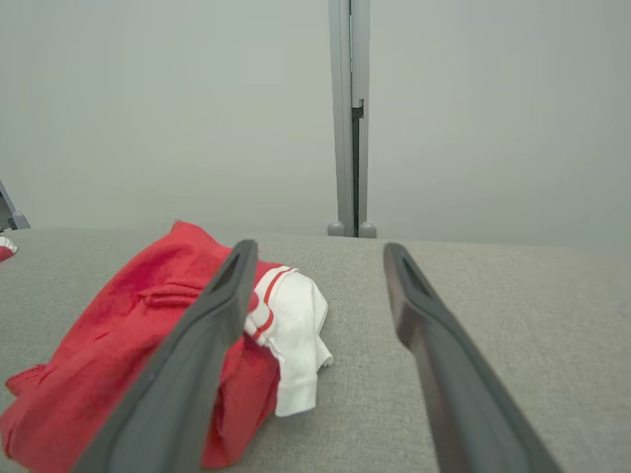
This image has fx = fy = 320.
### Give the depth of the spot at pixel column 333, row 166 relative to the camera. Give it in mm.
I'd say 665 mm.

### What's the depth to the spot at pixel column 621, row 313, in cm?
The depth is 26.8 cm.

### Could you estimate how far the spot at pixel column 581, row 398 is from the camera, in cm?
The depth is 20.3 cm.

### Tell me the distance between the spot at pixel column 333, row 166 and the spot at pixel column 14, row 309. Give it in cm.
~53.4 cm

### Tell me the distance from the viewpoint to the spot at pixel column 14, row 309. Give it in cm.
I'd estimate 32.8 cm.

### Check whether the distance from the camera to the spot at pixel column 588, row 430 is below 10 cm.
No.

